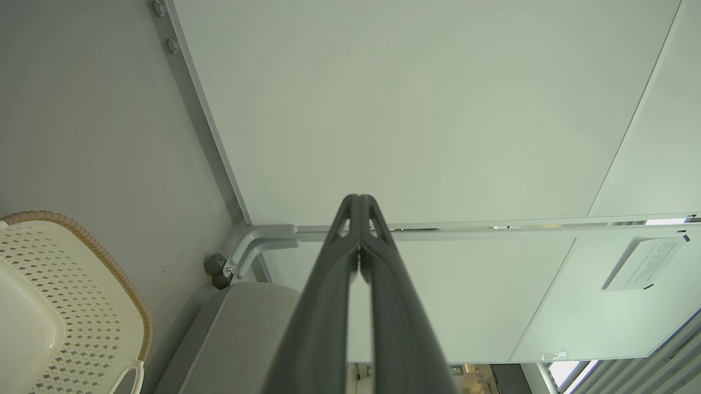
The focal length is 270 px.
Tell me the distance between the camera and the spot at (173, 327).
650 mm.
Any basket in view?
Yes.
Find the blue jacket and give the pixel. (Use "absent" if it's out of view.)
absent
